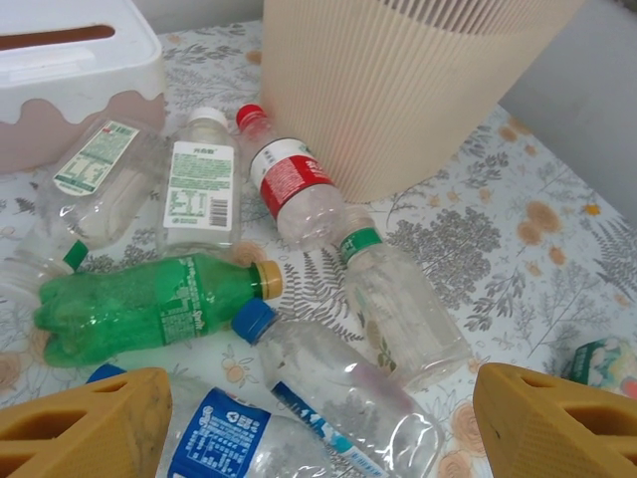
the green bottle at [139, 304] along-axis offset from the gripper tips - 0.14 metres
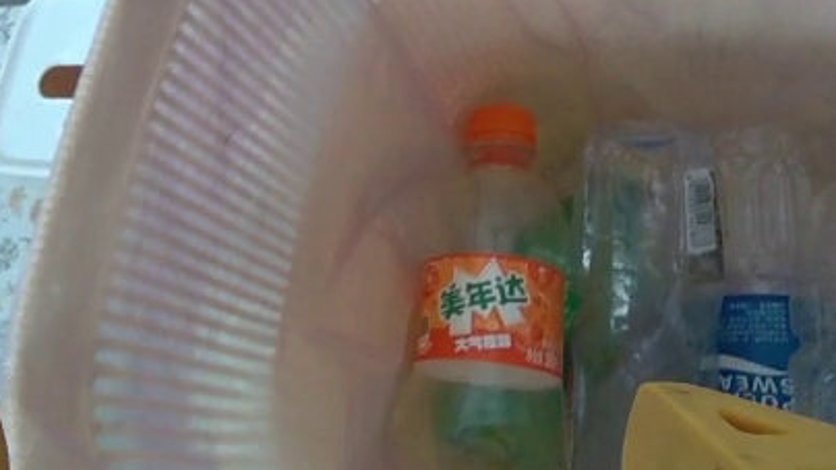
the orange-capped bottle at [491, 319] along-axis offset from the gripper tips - 0.17 metres
